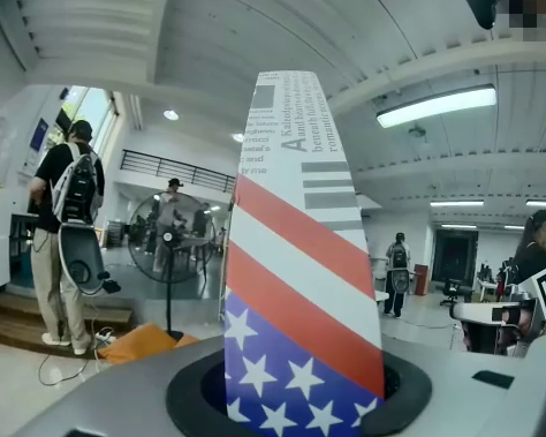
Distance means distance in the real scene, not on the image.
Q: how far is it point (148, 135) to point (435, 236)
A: 1229 cm
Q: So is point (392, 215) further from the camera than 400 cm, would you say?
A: yes
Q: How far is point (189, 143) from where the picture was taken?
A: 746 cm
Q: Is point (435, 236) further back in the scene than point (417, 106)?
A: yes
